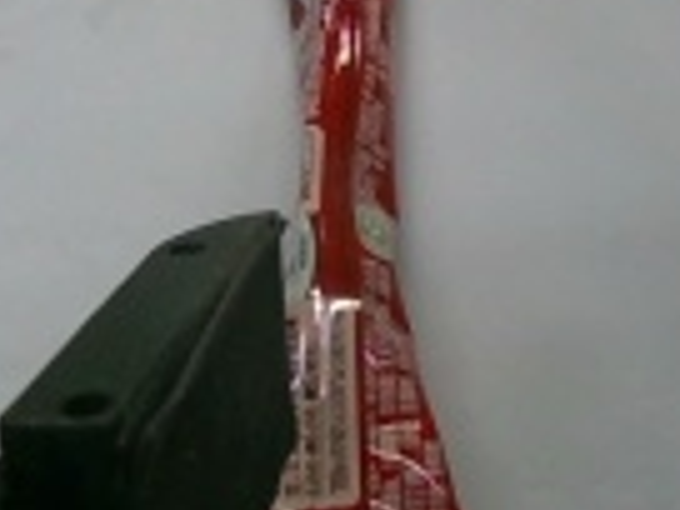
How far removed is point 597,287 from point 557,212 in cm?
1.5

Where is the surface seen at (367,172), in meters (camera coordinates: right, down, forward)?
(0.004, -0.012, 0.154)

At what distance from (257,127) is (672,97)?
0.228ft

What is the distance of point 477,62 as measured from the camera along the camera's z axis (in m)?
0.19

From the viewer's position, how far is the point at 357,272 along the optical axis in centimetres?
13.7

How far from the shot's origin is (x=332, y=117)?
0.509ft

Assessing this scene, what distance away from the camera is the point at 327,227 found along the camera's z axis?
0.14 metres

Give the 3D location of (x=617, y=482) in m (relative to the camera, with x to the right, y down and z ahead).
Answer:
(0.036, 0.029, 0.137)

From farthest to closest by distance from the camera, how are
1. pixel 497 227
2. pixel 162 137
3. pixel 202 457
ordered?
pixel 162 137, pixel 497 227, pixel 202 457

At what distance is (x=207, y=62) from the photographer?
0.20m

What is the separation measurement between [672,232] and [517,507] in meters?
0.05

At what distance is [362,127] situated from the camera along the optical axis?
0.521ft

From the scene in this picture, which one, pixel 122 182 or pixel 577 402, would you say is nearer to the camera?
pixel 577 402

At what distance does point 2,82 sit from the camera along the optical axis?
19.8 cm

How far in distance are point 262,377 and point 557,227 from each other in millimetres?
82

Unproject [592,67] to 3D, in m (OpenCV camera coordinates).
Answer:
(0.044, -0.033, 0.183)

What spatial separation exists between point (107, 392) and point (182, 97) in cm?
12.3

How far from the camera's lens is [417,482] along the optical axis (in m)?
0.12

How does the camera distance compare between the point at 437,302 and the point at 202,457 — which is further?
the point at 437,302

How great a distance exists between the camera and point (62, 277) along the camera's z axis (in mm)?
170

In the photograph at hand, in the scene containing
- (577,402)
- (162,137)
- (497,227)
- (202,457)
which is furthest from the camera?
(162,137)

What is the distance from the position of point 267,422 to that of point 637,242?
0.08 meters

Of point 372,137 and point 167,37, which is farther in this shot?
point 167,37
